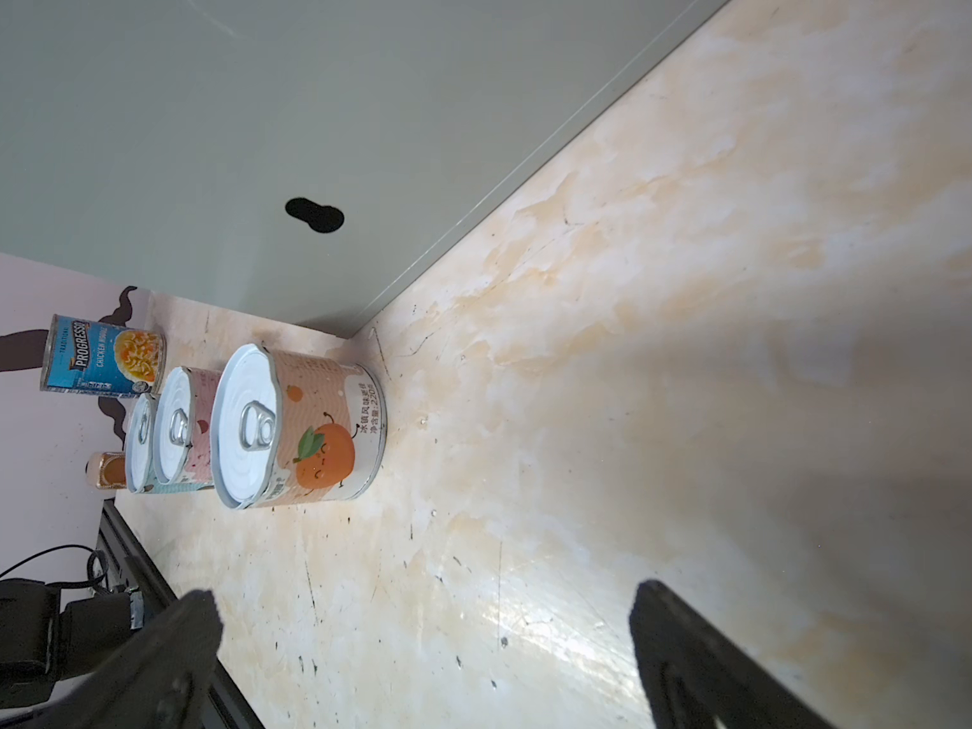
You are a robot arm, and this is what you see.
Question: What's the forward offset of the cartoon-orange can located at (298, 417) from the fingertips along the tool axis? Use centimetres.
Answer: 9.8 centimetres

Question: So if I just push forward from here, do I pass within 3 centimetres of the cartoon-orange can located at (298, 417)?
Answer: No

